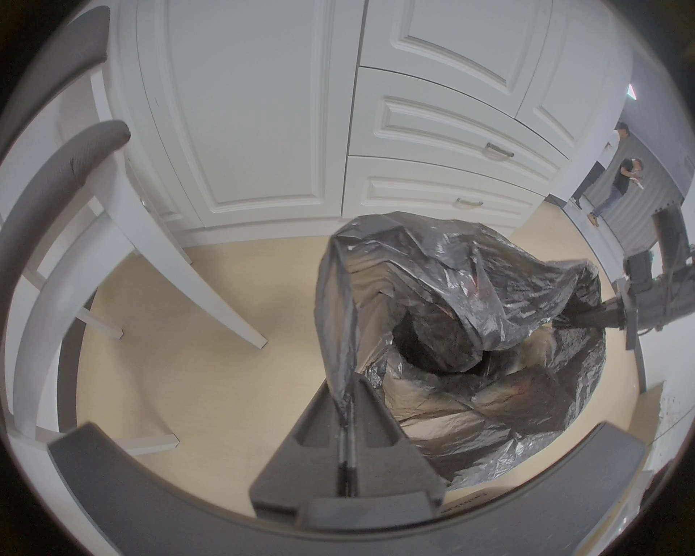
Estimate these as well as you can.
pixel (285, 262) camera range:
519 mm
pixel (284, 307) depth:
449 mm
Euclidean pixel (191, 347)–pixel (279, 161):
484 mm
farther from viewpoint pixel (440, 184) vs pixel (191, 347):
Pixel (440, 184)
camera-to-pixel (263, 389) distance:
344 mm
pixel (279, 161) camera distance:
351 mm
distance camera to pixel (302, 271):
510 mm
